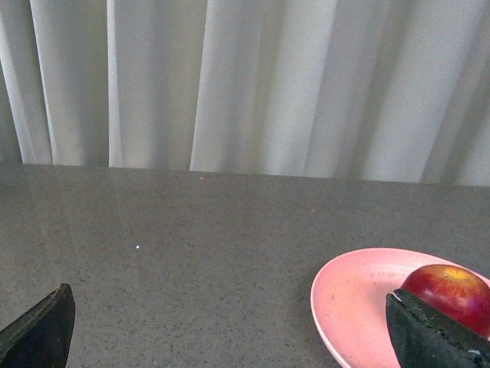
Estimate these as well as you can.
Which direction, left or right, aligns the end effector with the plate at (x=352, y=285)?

right

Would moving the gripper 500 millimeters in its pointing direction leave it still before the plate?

no

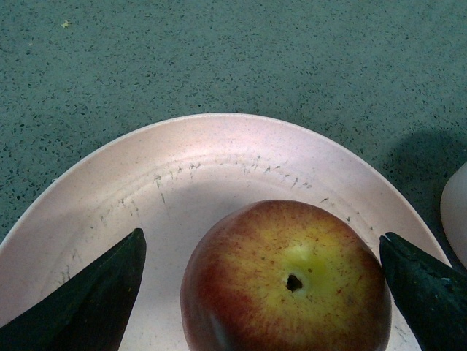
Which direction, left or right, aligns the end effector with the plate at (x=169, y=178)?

left

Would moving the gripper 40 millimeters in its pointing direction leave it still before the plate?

yes

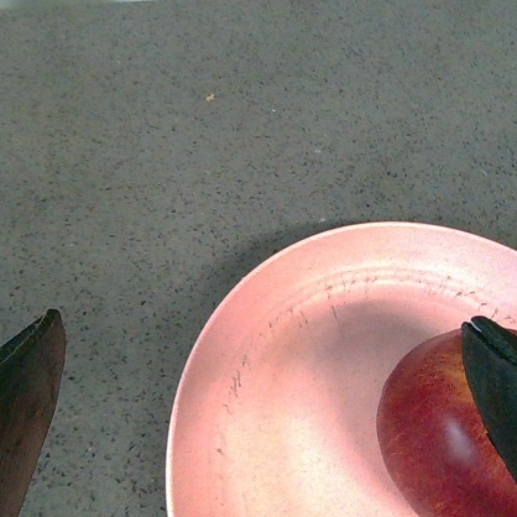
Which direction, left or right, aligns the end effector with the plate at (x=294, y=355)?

right

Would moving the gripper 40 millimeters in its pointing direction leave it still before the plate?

yes

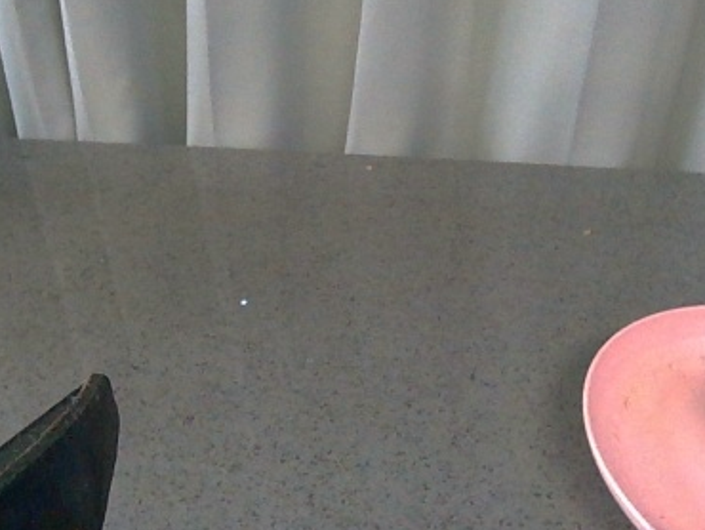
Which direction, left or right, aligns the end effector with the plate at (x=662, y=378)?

right

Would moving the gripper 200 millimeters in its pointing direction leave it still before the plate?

yes

